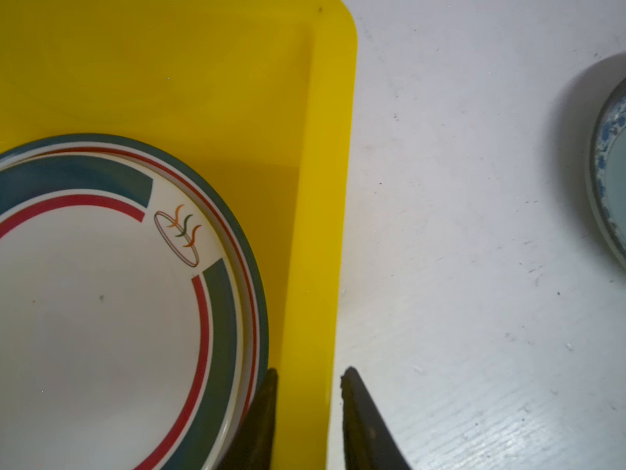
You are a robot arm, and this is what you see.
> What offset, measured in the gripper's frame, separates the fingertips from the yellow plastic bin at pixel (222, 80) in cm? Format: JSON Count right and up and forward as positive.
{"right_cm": -4.0, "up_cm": 9.0, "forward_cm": 7.3}
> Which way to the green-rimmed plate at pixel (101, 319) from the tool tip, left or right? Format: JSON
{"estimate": "left"}
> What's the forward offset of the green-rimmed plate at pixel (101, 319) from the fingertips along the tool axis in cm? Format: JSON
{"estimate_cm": 4.5}
